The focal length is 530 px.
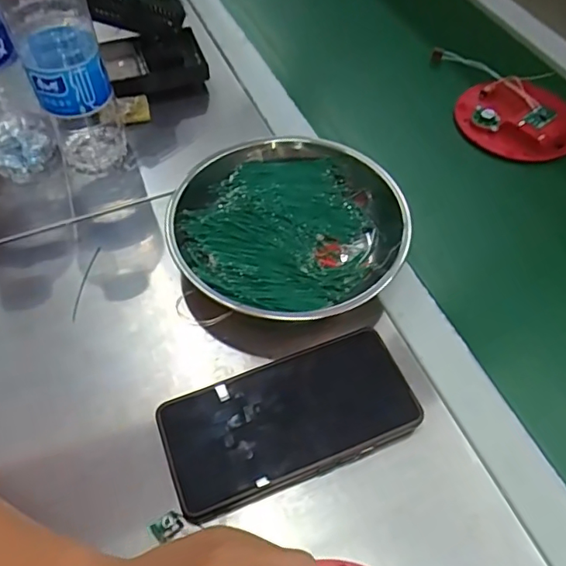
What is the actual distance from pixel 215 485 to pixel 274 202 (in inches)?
8.91

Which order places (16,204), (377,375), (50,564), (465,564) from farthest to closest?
(16,204) → (377,375) → (465,564) → (50,564)

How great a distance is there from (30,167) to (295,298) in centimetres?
29.7

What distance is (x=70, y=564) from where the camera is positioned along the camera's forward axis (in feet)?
0.838

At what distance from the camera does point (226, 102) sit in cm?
58.9

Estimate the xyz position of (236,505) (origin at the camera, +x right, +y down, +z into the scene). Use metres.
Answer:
(-0.028, 0.134, 0.321)

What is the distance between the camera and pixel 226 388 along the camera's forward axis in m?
0.360

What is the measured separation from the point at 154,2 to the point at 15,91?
0.165 meters

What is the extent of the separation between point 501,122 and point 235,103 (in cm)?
28.0

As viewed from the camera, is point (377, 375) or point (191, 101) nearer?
point (377, 375)

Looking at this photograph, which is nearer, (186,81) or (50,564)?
(50,564)

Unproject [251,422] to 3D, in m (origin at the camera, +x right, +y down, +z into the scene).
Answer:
(-0.021, 0.092, 0.347)

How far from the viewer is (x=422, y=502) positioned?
1.089ft

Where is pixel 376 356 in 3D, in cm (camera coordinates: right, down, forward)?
(6.5, 5.1, 36.9)

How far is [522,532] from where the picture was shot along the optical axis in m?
0.318

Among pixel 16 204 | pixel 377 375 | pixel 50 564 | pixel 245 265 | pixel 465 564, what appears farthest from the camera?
pixel 16 204

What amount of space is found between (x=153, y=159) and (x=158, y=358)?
9.17 inches

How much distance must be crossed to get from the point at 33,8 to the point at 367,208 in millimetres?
319

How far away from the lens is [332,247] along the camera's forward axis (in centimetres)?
44.0

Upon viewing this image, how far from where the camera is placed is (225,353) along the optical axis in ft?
1.272

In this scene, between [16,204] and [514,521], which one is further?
[16,204]

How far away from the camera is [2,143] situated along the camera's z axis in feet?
1.641

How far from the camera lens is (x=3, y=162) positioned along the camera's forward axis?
50.2 centimetres
